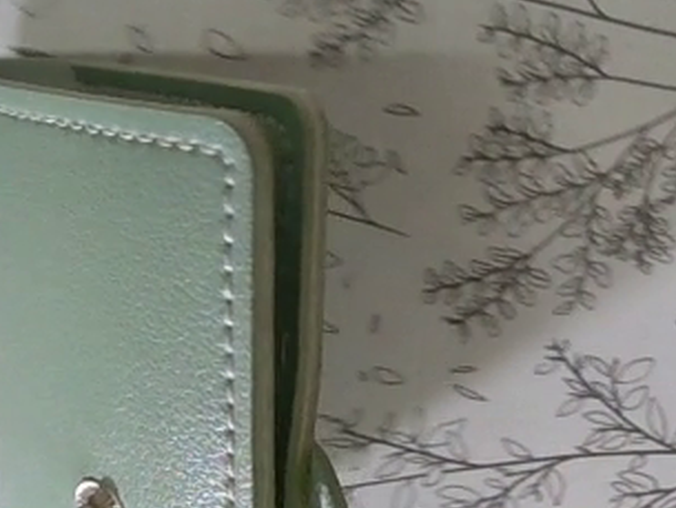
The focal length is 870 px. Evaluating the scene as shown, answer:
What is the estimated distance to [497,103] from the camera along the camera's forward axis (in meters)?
0.133

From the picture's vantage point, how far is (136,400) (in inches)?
5.01

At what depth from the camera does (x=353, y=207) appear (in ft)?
0.460

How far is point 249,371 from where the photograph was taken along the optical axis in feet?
0.377

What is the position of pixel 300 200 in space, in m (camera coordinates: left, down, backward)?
(0.005, -0.007, -0.117)

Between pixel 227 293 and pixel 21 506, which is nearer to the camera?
pixel 227 293

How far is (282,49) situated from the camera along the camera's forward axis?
0.134 metres

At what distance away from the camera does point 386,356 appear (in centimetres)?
14.7

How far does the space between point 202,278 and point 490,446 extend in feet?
0.210

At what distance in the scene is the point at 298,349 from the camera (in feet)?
0.394

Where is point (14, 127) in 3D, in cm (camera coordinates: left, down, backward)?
(4.9, -1.9, -13.2)

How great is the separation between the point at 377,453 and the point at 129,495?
44 mm

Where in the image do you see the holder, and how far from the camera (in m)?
(120, 387), 0.129 m

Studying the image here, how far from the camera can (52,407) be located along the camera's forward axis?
140mm

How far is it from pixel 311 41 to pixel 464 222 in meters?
0.037

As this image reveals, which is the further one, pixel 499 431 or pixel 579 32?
pixel 499 431
